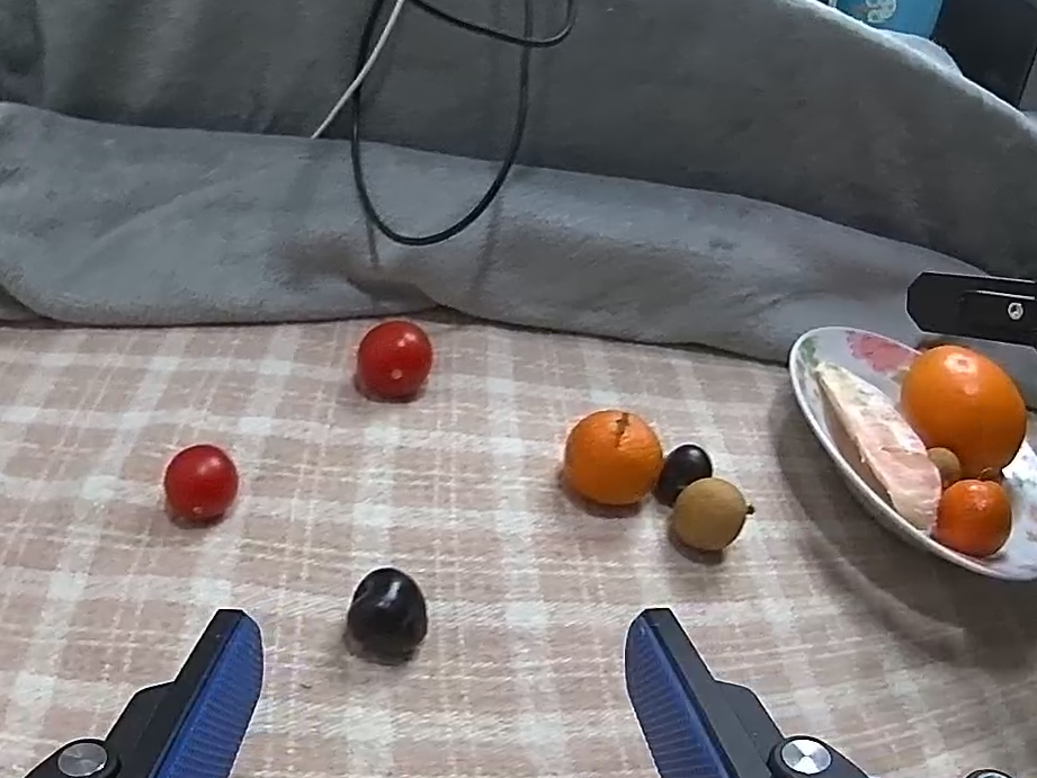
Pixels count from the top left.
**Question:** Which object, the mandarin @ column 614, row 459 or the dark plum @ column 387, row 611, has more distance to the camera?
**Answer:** The mandarin

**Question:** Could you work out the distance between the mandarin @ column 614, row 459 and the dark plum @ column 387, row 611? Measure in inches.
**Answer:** About 4.0 in

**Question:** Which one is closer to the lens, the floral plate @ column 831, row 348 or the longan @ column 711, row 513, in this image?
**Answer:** The longan

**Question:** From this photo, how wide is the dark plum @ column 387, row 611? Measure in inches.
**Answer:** About 0.9 in

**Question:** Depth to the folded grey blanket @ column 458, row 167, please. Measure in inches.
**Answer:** About 12.3 in

